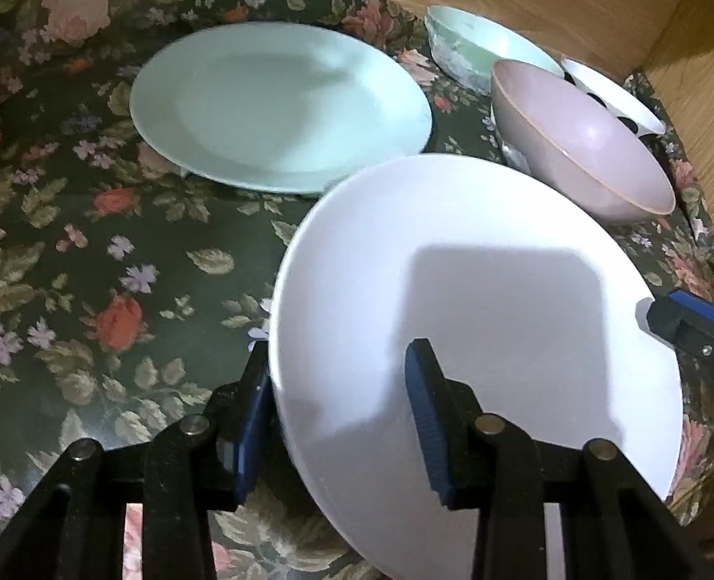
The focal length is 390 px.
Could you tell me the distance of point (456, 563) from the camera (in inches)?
3.36

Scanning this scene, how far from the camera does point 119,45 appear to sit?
0.655 ft

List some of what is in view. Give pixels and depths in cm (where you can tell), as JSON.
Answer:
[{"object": "pink bowl", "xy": [579, 143], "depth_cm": 26.2}, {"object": "white plate", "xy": [472, 313], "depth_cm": 15.6}, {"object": "black-dotted white bowl", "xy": [613, 105]}, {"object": "mint bowl", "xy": [478, 38]}, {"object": "dark floral cloth", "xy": [30, 237], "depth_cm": 12.8}, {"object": "mint plate", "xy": [282, 105], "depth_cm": 21.5}]

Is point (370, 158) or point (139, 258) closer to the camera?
point (139, 258)

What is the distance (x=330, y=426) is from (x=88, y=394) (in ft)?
0.281

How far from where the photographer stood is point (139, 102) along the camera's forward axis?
17.1 centimetres

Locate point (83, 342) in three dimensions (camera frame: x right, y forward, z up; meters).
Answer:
(-0.100, 0.116, -0.022)

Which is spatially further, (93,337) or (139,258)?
(139,258)

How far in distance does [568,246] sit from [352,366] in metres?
0.136

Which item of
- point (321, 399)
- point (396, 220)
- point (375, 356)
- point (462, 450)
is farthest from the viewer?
point (396, 220)

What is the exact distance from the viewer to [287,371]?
10.3 centimetres

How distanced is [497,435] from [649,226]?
0.316 m

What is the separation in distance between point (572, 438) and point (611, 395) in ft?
0.109

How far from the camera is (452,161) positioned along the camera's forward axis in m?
0.171

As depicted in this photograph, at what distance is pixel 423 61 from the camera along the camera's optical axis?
0.328 m

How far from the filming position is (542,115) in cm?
25.8

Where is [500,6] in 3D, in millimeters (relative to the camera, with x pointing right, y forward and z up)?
(164, 321, 308)

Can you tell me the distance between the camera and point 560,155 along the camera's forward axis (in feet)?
0.553
